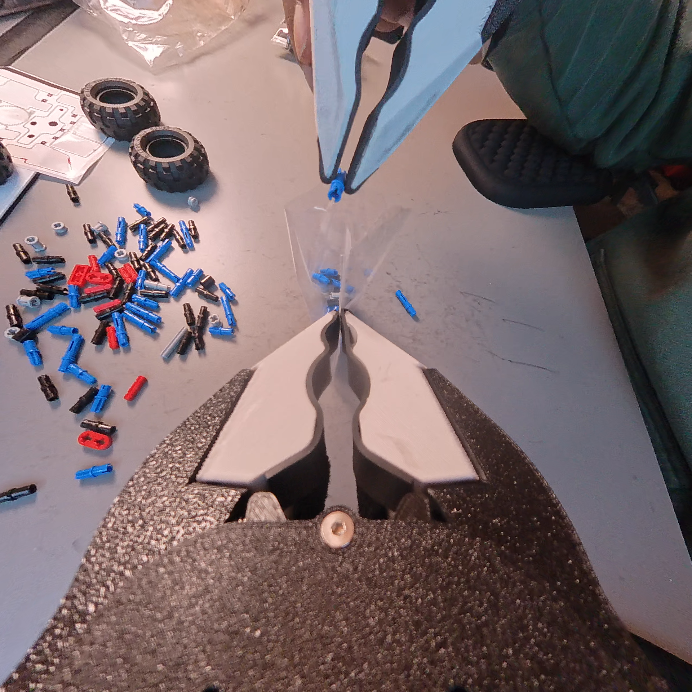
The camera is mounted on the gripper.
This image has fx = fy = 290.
<question>Of the point at 539,178 and the point at 6,622, which has the smaller depth? Answer in JSON.</question>
<answer>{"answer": "point at 6,622"}</answer>
<question>Depth ordering question: the point at 391,147 in front of the point at 366,259 relative to the camera? Answer in JSON.</question>
<answer>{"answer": true}</answer>
<question>From the camera, how far is the point at 200,179? Report lengths in inches. Answer in JSON.</question>
<answer>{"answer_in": 9.6}</answer>
<question>how far apart the point at 366,259 and the point at 432,258
Report lengths in inches. Answer in JSON.</question>
<answer>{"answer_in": 2.5}</answer>
<question>How far from the point at 200,179 is the point at 539,178? Report lengths in inches. Answer in JSON.</question>
<answer>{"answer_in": 12.8}</answer>
